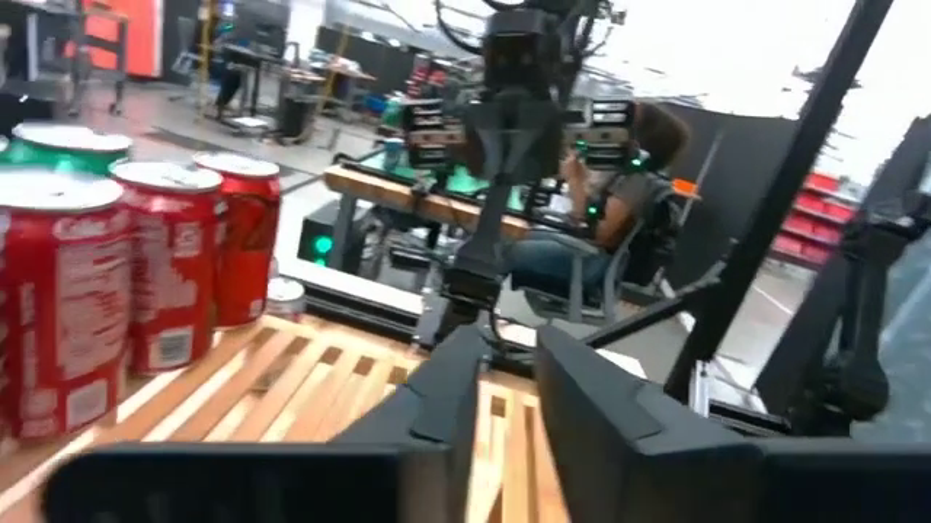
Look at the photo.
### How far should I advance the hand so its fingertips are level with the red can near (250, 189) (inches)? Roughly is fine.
9

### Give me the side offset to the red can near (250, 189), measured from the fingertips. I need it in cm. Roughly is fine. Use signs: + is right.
-16

